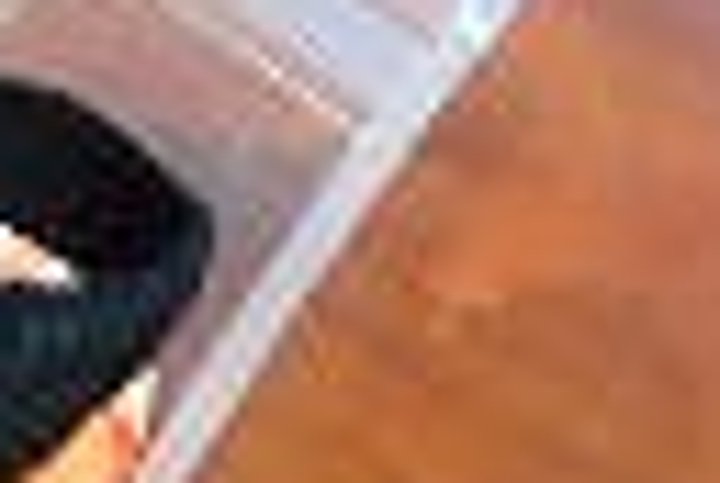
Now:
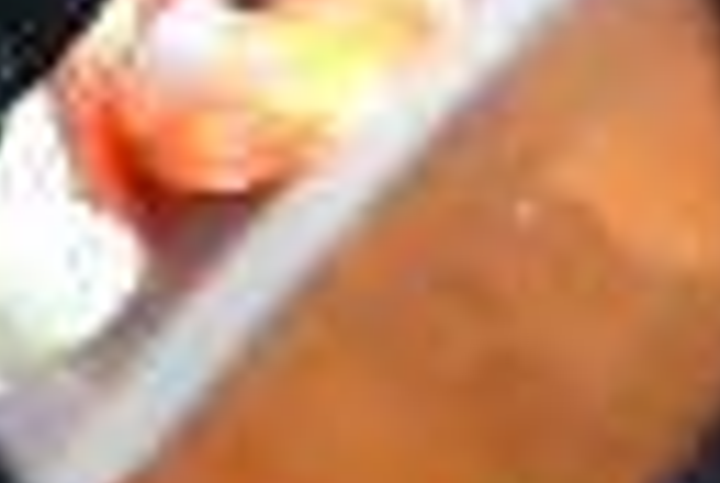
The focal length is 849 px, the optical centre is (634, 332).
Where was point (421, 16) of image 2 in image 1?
[127, 435]
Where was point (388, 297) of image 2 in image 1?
out of view
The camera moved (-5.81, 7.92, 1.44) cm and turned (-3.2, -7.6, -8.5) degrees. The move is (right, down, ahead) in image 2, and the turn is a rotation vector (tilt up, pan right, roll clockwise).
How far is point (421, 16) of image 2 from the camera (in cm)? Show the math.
In image 1: (127, 435)
Lens distortion: too large to triangulate
Estimated depth ≈ 21.3 cm
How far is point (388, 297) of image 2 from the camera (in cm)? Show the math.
In image 1: out of view, so can't triangulate
Estimated depth ≈ 26.4 cm
